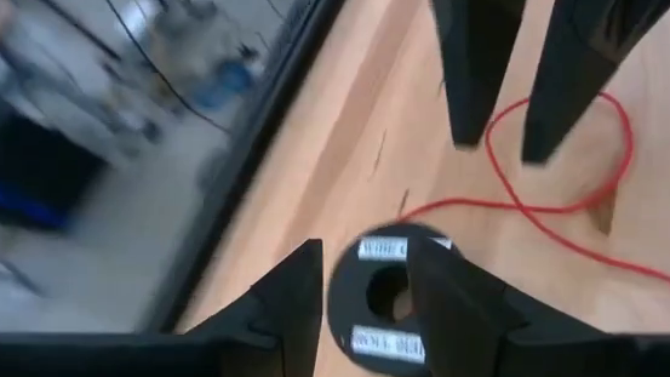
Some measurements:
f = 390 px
Operator: depth of the point at column 635, row 263
I need it in cm. Digits only.
Robot: 16.0
Operator: How far is the point at column 647, row 55 from me, looking through this camera (cm)? Digits only.
Robot: 19.9
Operator: So which is further, the point at column 371, row 132 or the point at column 91, row 137?
Robot: point at column 91, row 137
